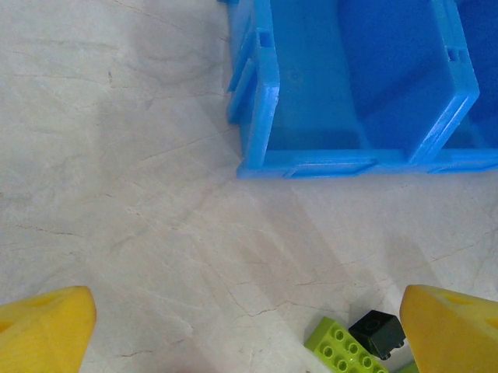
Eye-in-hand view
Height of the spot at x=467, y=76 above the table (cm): 11.3
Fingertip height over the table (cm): 16.7
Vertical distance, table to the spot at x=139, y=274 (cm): 0.0
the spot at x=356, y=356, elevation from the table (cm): 2.0
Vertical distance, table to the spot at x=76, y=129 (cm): 0.0
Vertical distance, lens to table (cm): 26.2
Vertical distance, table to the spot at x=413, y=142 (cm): 6.5
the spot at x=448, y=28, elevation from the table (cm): 11.3
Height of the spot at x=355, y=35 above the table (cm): 2.2
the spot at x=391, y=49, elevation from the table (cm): 6.5
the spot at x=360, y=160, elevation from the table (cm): 4.9
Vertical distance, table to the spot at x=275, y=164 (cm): 5.3
